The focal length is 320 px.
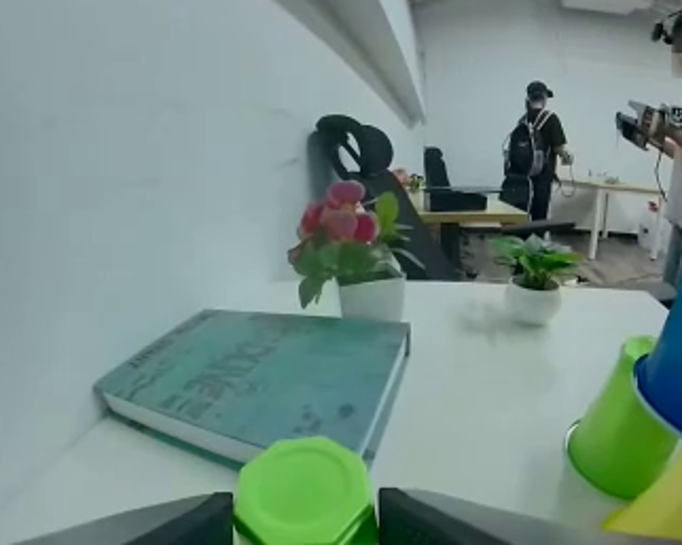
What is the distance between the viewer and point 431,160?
4109mm

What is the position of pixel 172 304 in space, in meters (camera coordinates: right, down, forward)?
(-0.193, 0.032, 0.338)

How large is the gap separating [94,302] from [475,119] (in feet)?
14.920

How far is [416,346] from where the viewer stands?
0.314 meters

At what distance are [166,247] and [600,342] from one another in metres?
0.481

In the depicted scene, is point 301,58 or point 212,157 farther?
point 301,58

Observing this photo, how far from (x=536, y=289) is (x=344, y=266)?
208mm

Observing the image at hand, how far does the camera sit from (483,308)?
384 mm

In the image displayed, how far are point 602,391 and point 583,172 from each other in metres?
4.518

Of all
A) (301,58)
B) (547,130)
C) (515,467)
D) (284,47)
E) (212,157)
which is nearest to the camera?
(515,467)

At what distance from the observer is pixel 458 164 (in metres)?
4.100

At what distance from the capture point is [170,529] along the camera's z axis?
2.06 inches

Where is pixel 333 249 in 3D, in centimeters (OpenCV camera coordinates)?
(-0.7, -2.1, 29.1)

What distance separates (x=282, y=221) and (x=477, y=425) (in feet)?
1.666

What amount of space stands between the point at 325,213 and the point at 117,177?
209 millimetres

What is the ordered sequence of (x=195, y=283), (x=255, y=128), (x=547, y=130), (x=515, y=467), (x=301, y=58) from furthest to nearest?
1. (x=547, y=130)
2. (x=301, y=58)
3. (x=255, y=128)
4. (x=195, y=283)
5. (x=515, y=467)

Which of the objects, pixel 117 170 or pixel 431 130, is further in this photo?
pixel 431 130

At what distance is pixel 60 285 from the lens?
0.212 meters

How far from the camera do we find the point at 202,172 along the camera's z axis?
40.0 centimetres

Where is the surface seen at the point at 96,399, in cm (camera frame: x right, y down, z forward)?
(-22.4, 10.8, 22.7)

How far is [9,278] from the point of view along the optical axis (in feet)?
0.560

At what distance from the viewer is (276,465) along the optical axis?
9.2 centimetres

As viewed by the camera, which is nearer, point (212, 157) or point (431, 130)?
point (212, 157)
